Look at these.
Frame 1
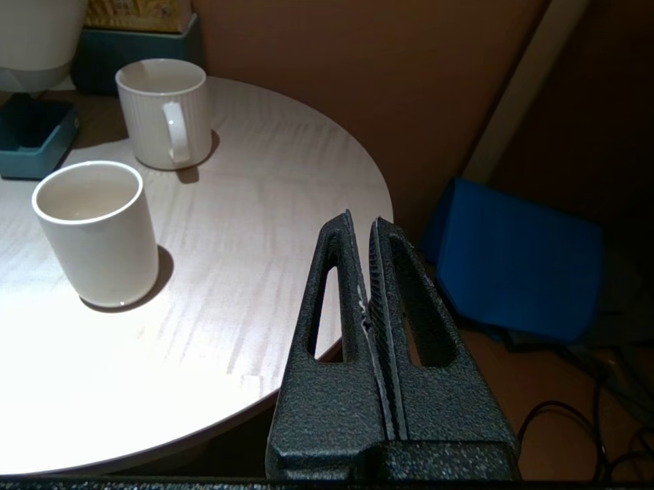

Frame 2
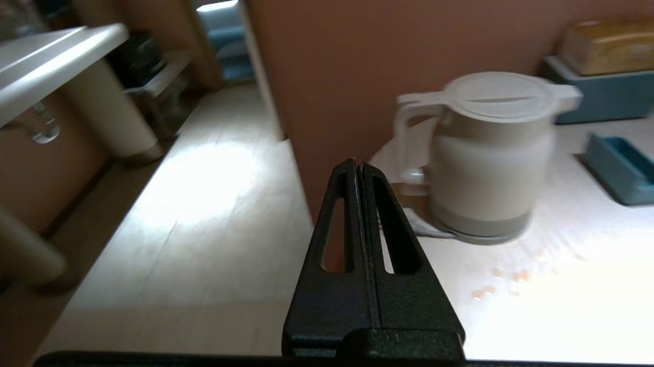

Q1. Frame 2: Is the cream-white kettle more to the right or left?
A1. right

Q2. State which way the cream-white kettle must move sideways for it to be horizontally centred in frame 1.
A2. right

